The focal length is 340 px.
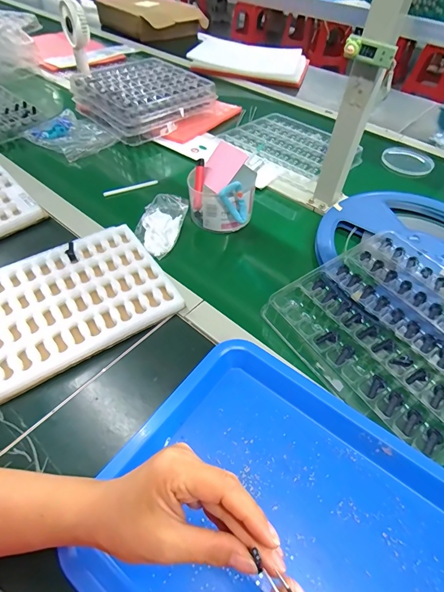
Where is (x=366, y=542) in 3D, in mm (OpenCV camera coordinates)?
(130, 222, 302)

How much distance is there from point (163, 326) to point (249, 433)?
17.5cm

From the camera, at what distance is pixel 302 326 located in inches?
16.82

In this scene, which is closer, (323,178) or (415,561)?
(415,561)

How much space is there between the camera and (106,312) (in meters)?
0.445

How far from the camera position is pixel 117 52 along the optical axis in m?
1.113

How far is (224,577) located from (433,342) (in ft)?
1.123

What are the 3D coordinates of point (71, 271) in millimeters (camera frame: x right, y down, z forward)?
(-211, -34, 471)

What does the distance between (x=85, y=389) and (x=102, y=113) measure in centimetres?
65.8

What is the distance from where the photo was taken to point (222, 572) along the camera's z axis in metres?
0.286

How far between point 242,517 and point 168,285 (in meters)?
0.312

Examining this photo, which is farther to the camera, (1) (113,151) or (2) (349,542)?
(1) (113,151)

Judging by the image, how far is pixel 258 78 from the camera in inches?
40.61

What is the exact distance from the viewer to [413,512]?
1.048 ft

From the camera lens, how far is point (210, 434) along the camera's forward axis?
0.357 m

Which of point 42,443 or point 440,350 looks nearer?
point 42,443

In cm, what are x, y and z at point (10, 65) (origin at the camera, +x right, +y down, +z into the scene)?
(-59.9, -65.3, 95.2)

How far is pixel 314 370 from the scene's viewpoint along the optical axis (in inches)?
16.24

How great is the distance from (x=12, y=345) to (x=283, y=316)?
32.9 centimetres

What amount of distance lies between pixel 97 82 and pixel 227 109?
31.0 cm

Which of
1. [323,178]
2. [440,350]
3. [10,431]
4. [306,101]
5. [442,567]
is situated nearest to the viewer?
[442,567]

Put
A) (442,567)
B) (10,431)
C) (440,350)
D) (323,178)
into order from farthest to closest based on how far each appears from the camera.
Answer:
(323,178), (440,350), (10,431), (442,567)

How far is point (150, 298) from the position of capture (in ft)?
1.534
